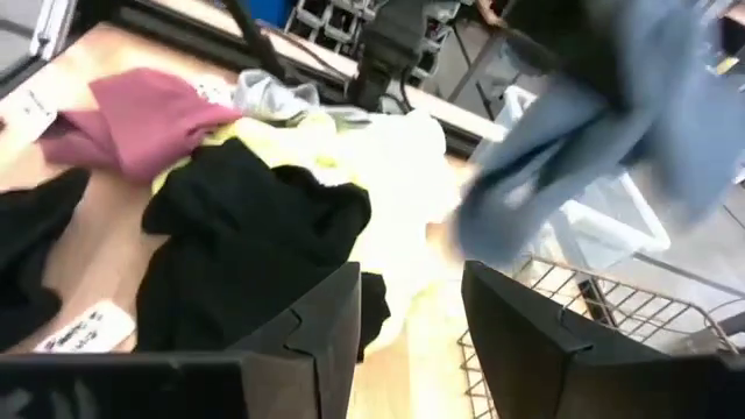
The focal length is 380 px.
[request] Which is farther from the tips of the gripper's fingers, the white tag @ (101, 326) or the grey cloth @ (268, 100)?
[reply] the grey cloth
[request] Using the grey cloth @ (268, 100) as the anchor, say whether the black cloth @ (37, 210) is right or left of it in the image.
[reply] left
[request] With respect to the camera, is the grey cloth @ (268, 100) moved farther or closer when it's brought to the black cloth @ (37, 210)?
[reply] closer
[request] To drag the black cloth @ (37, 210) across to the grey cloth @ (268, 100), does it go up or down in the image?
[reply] up
